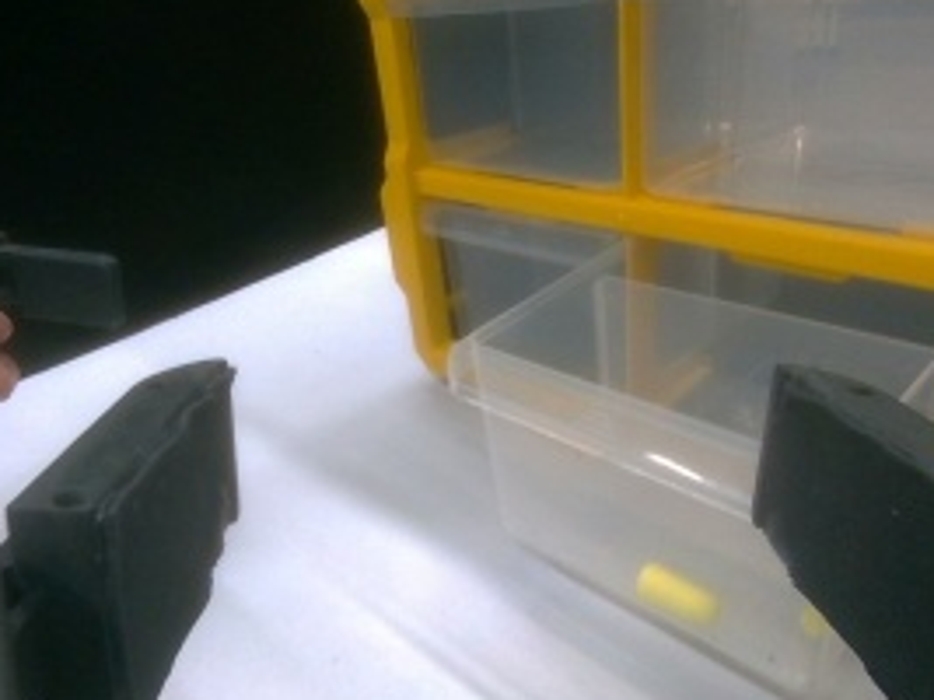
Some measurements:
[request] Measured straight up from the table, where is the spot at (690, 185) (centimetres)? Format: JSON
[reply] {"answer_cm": 12.7}
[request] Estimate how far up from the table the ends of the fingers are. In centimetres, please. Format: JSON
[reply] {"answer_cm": 15.5}
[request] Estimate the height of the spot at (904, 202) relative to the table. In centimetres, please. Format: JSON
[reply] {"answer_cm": 13.1}
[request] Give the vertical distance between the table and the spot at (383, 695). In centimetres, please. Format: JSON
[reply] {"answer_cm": 0.0}
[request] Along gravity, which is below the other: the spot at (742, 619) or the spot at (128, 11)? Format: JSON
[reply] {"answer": "spot at (742, 619)"}
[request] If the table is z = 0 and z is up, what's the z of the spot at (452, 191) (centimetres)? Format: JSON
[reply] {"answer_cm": 11.2}
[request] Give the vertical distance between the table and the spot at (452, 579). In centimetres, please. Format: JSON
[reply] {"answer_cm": 0.0}
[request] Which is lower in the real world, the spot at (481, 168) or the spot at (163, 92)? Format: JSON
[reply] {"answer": "spot at (481, 168)"}
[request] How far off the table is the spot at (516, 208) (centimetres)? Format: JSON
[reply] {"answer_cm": 11.0}
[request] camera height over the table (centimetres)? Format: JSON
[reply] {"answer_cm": 21.4}
